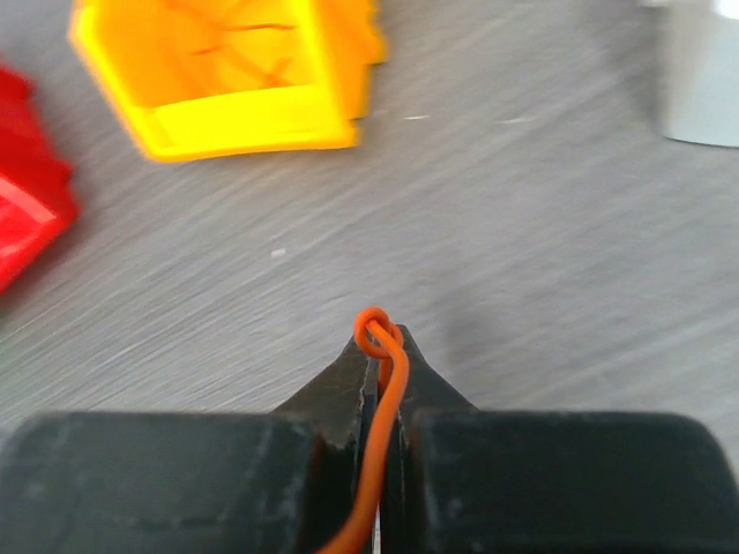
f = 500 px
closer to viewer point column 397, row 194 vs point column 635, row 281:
Point column 635, row 281.
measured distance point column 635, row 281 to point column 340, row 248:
131 millimeters.
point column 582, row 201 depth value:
200 millimeters.
